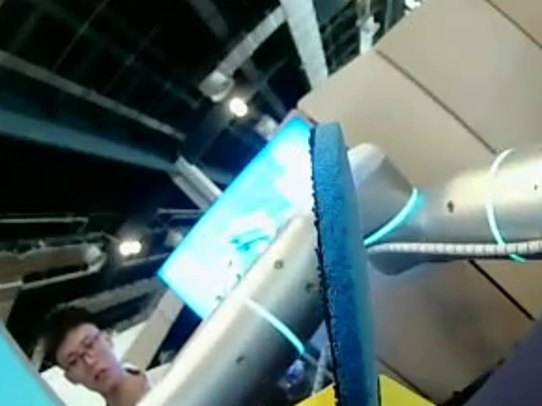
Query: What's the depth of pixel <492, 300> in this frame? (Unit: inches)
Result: 70.2 in
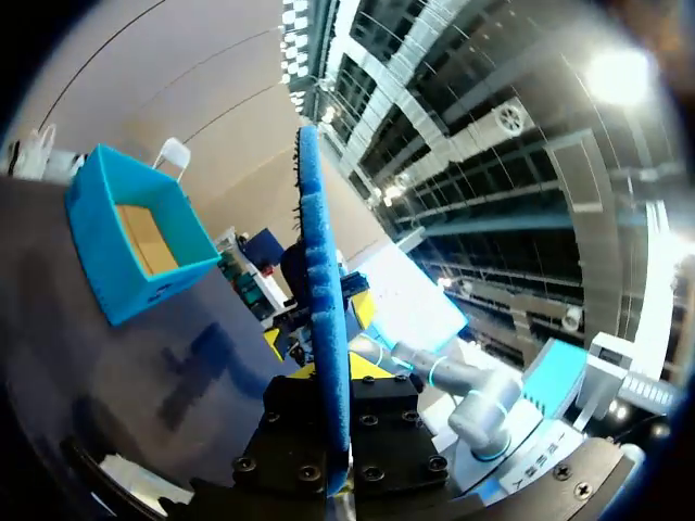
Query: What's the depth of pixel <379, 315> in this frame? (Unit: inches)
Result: 74.9 in
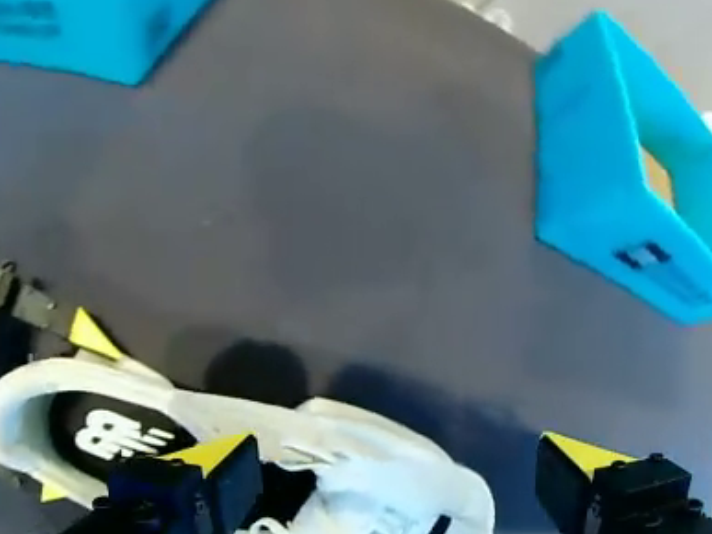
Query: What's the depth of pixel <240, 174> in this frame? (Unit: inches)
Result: 11.3 in
